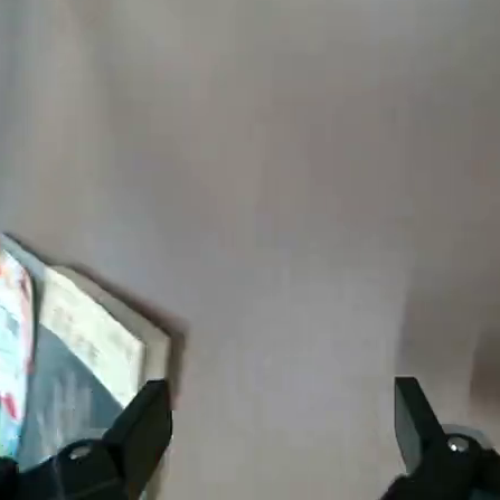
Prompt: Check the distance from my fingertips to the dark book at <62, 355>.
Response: ~25.9 centimeters

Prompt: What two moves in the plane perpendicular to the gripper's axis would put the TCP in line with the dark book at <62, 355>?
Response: left 18.4 centimeters; down 6.1 centimeters

